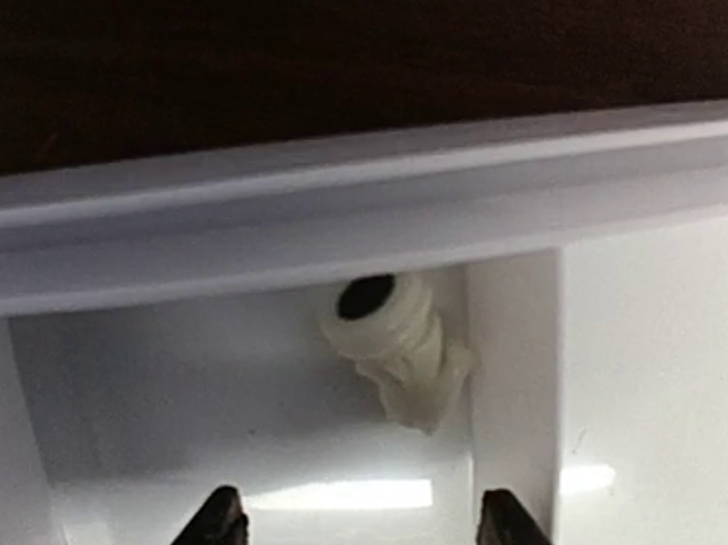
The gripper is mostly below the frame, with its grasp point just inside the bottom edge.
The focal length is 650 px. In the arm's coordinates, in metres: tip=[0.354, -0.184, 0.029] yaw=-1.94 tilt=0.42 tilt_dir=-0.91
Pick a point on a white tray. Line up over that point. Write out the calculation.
White tray: pixel (299, 210)
Going straight down, the gripper lands at: (343, 471)
Gap right in the image ≈ -0.012 m
Gap up in the image ≈ 0.051 m
Image right, in the arm's axes = (cos(yaw), sin(yaw)) = (cos(-1.94), sin(-1.94)) = (-0.361, -0.933)
Image up, in the arm's axes = (-sin(yaw), cos(yaw)) = (0.933, -0.361)
Move = gap right * image right + gap up * image up = -0.012 * (-0.361, -0.933) + 0.051 * (0.933, -0.361) = (0.052, -0.007) m
New position = tip + move = (0.354, -0.184) + (0.052, -0.007) = (0.406, -0.191) m
Distance to move = sqrt(0.052^2 + (-0.007)^2) = 0.052 m
Lined up before moving (within 0.02 m)? 0.052 >= 0.02, so no
